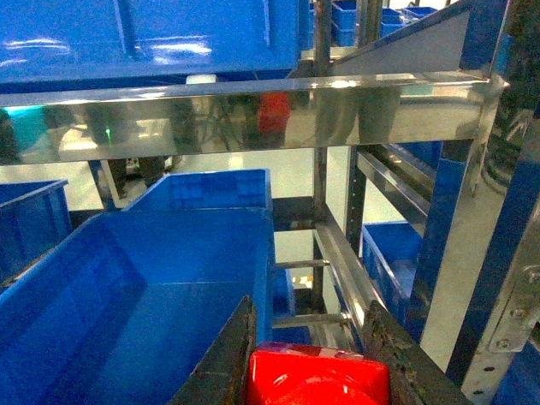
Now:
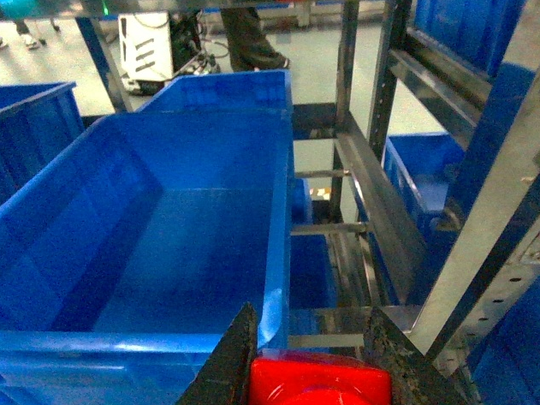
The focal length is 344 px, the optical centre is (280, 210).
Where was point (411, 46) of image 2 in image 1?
[374, 149]
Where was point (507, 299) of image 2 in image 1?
[486, 390]
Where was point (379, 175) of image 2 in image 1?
[356, 265]
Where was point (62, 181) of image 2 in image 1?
[47, 280]
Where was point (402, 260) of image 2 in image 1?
hidden
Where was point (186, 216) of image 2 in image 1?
[168, 311]
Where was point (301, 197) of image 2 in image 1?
[283, 286]
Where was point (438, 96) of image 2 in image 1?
[401, 193]
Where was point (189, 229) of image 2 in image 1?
[171, 324]
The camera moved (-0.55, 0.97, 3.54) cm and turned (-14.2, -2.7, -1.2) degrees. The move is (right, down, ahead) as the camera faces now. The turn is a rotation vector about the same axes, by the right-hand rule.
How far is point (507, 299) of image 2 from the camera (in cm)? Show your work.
In image 1: (486, 390)
Lens distortion: small
Without the rotation = (486, 390) rotated by (14.2, 2.7, 1.2) degrees = (485, 299)
Shift in x = 485 - 507 = -22 px
Pixels from centre = 485 - 280 = 205 px
Depth = (focal length * move right - pixels from centre * move ahead) / shift = (344 * (-0.55) - 205 * 3.54) / (-22) = (-189.2 - 725.7) / (-22) = -914.9 / (-22) = 41.6 cm
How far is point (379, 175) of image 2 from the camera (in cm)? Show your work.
In image 1: (356, 265)
Lens distortion: small
Without the rotation = (356, 265) rotated by (14.2, 2.7, 1.2) degrees = (372, 181)
Shift in x = 372 - 379 = -7 px, too small to triangulate
Depth ≈ 67.1 cm
